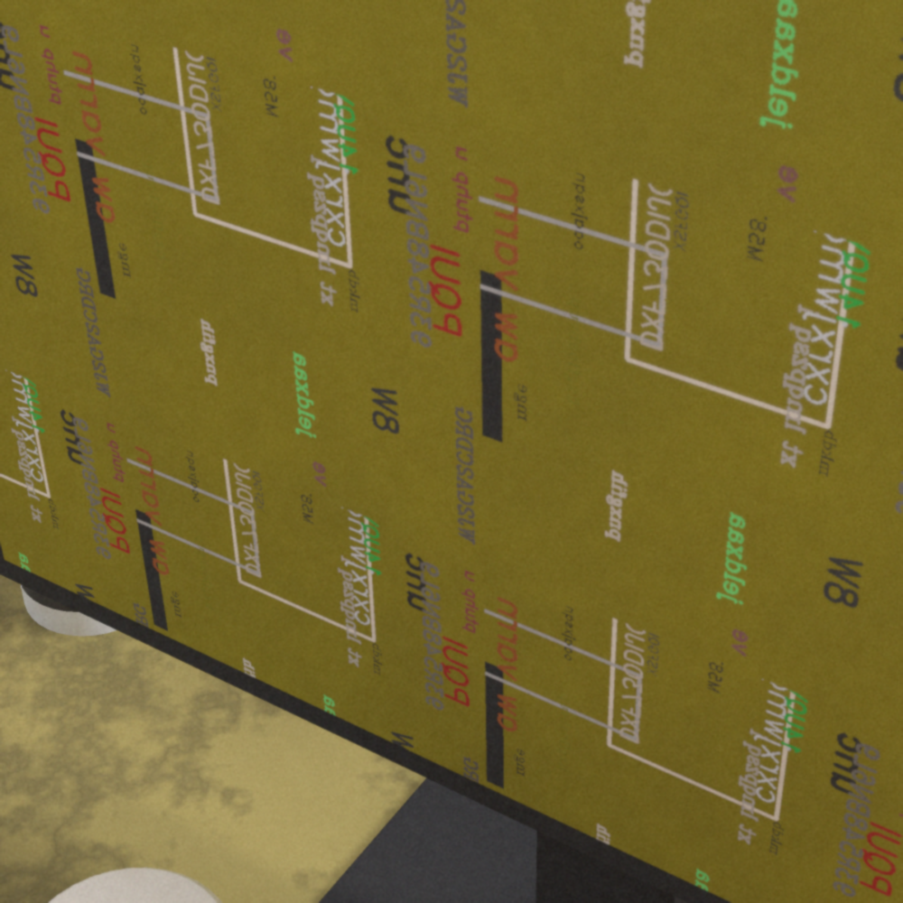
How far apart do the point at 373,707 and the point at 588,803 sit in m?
0.09

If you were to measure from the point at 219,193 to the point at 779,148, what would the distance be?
188 mm

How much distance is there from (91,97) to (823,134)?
240 millimetres

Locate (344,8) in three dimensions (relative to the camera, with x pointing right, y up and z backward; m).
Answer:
(-0.028, 0.117, -0.483)

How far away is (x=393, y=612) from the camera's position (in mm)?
611

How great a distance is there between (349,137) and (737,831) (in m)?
0.25

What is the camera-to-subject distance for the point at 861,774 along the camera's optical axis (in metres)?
0.53

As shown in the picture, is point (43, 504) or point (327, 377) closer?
point (327, 377)

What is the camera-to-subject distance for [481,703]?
61.0cm

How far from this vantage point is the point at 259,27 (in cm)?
50.3

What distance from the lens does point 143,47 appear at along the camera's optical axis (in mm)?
533

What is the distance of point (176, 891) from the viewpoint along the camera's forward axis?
1.807 feet

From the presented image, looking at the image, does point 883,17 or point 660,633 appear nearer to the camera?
point 883,17

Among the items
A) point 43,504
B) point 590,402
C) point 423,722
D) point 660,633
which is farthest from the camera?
point 43,504

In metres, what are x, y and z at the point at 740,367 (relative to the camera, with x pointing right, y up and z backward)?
(0.075, 0.022, -0.473)

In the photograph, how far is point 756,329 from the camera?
463 millimetres

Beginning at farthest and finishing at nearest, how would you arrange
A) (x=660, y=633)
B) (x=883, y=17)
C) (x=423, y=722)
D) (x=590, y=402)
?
1. (x=423, y=722)
2. (x=660, y=633)
3. (x=590, y=402)
4. (x=883, y=17)

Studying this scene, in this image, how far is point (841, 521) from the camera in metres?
0.48

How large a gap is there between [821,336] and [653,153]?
62mm

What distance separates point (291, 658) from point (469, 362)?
17.7 cm

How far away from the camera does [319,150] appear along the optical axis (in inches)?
20.30

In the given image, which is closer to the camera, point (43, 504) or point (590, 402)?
point (590, 402)

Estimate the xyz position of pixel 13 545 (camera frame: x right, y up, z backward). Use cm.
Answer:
(-17.4, -3.8, -72.6)
